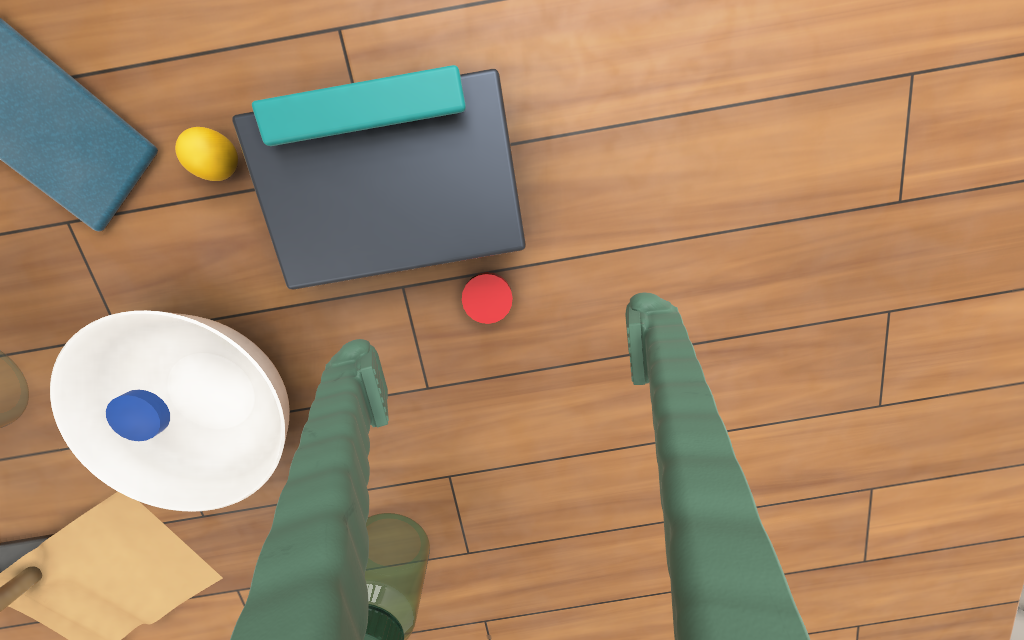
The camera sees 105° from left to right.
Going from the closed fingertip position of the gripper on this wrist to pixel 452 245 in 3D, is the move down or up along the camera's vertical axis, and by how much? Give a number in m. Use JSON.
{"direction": "up", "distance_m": 0.071}

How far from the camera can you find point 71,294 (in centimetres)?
34.6

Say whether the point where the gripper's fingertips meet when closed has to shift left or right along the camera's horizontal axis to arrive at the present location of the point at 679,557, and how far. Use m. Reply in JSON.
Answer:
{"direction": "right", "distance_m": 0.035}

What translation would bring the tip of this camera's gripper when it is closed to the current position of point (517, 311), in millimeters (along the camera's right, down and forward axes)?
(10, -24, 129)

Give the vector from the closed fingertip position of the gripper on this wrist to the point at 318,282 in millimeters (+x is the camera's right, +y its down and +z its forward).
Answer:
(-138, -44, 59)

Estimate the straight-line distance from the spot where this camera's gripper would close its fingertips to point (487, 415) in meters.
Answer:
0.176

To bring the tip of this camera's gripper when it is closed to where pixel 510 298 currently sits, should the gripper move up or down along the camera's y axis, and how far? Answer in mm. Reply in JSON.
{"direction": "up", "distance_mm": 35}

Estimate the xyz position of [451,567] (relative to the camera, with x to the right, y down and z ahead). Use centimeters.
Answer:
(-6.7, 27.3, 43.9)

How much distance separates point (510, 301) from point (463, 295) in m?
0.041

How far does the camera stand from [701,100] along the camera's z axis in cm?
31.9

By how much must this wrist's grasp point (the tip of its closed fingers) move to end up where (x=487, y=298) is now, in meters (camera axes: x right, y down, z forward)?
(-0.017, -0.035, 0.111)

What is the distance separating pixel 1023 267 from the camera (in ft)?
1.199

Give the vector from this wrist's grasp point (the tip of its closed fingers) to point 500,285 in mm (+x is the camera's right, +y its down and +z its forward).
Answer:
(-5, -46, 108)

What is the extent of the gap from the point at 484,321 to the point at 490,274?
42 mm

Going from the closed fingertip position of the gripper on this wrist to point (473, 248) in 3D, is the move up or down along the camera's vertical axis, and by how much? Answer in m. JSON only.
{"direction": "up", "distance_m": 0.069}

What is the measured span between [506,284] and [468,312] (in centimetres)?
4.1

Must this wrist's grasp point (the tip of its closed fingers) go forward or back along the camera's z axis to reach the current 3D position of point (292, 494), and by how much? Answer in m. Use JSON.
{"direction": "back", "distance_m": 0.127}

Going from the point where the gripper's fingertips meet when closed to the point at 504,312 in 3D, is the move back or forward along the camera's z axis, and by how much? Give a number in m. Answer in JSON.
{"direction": "forward", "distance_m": 0.114}

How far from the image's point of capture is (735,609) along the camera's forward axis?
0.061m

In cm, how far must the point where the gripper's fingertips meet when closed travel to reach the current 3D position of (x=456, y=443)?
20.2
